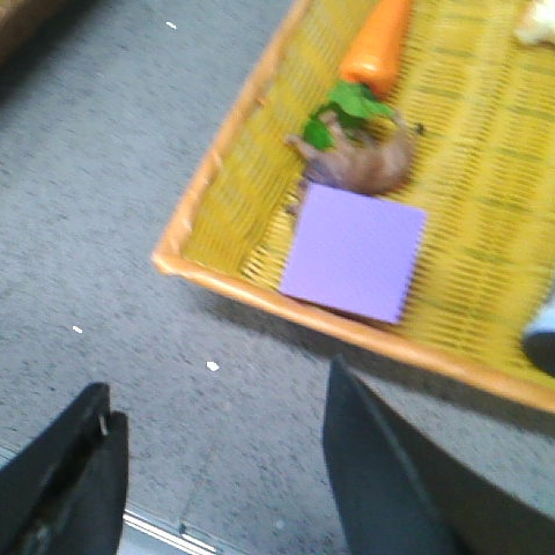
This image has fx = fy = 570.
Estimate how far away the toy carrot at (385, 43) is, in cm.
41.2
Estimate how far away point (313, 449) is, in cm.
31.1
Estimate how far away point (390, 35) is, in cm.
42.4
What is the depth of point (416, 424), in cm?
31.5
